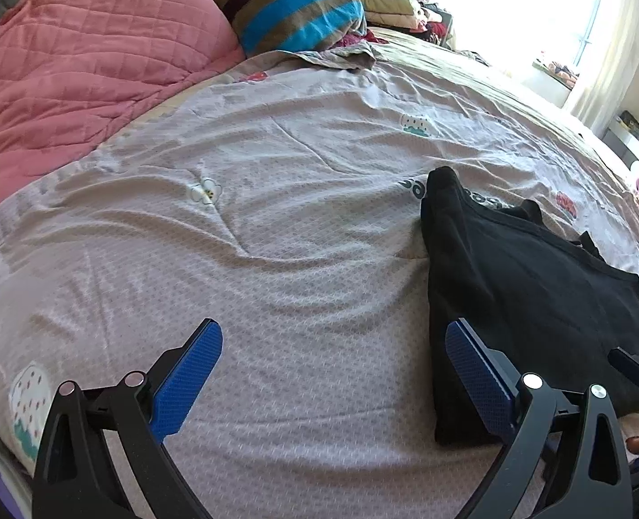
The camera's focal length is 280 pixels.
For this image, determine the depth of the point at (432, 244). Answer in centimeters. 19.5 cm
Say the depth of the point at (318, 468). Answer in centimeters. 10.7 cm
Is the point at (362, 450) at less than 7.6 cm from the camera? no
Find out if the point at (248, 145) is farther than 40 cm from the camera no
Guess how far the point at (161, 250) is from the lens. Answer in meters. 0.177 m
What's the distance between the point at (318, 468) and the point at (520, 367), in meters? 0.130 m
